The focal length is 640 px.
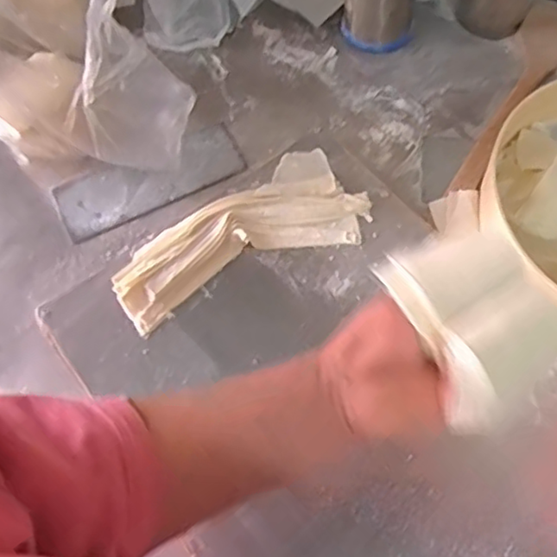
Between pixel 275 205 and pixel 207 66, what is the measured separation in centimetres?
23.7

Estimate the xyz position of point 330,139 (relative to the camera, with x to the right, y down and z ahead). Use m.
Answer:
(0.057, -0.152, 0.693)

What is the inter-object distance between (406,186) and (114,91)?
31.2 centimetres

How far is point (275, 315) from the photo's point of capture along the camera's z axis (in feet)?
1.987

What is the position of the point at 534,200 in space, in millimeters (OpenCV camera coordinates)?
(254, -77, 617)

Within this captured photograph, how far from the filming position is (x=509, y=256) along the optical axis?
362 mm

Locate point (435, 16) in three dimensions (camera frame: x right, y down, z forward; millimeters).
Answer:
(203, -339, 799)

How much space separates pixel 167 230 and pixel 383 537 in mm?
342

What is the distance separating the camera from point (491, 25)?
0.767 m

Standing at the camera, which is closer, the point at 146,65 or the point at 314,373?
the point at 314,373

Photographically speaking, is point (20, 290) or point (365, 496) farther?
point (20, 290)

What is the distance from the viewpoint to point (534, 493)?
51.7cm

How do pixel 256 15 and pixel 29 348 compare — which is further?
pixel 256 15

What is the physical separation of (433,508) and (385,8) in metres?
0.545

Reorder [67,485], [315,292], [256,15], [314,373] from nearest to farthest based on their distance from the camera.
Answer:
[67,485], [314,373], [315,292], [256,15]

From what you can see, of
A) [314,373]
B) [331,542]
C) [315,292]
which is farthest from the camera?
[315,292]

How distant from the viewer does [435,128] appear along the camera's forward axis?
0.714 meters

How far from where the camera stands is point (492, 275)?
35.9cm

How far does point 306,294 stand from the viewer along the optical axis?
0.612 m

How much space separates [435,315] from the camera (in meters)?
0.358

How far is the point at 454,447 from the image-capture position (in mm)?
541

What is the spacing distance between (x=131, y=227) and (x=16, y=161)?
0.153m

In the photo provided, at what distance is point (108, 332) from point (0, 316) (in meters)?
0.120
